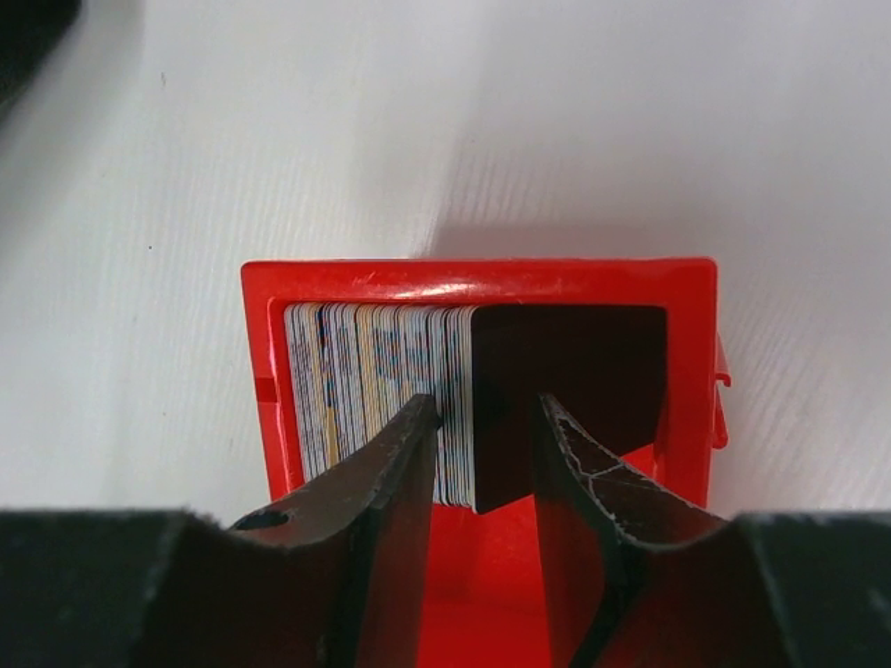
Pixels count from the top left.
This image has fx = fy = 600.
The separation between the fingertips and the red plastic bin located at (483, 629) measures 14 cm.
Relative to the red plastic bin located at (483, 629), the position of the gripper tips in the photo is higher.
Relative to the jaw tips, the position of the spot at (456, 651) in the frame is lower.
